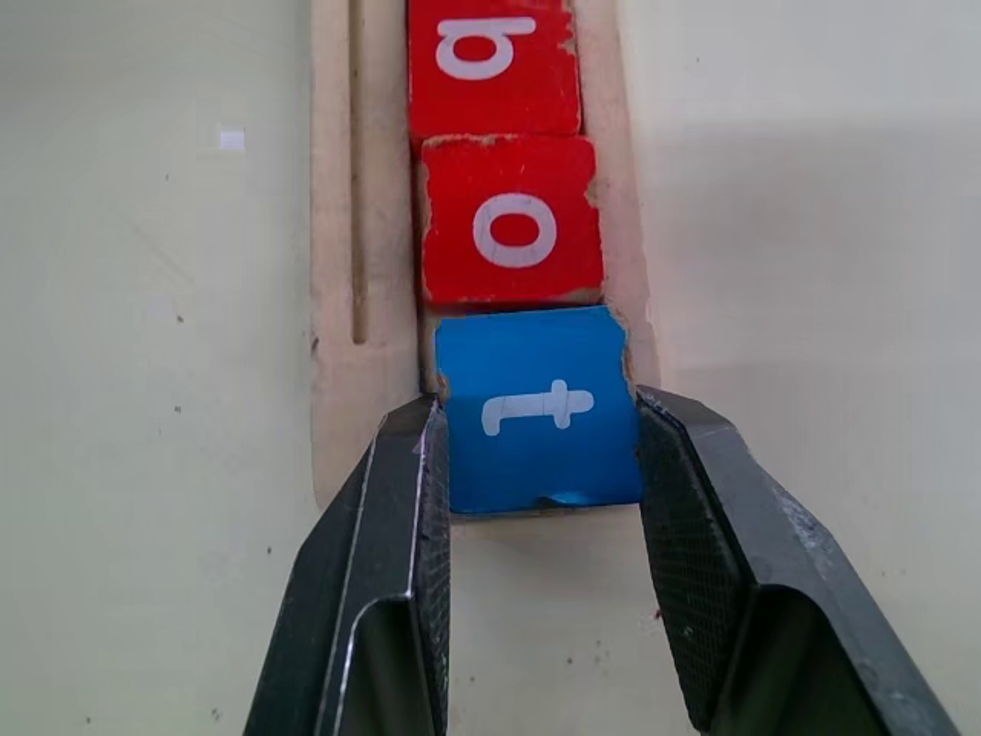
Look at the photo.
[request] What's the grasp width for the blue block @ (540, 405)? (in millimeters) A rough figure will do.
[reply] 28 mm
